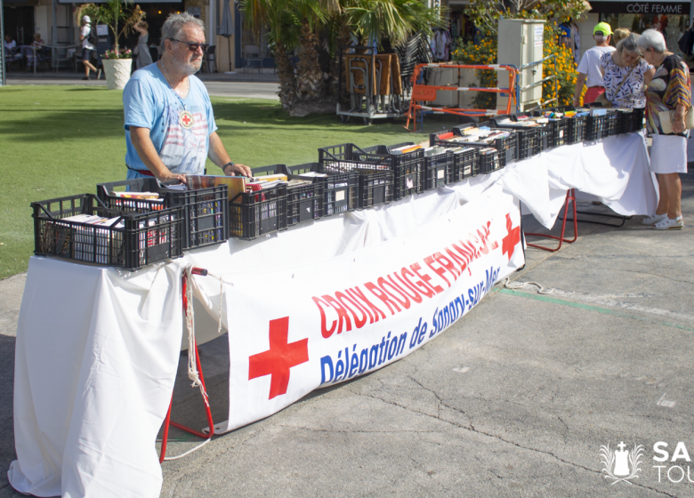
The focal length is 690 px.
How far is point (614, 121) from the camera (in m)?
7.340
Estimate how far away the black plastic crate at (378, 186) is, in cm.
456.2
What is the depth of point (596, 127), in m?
7.064
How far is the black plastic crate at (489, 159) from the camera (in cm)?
557.0
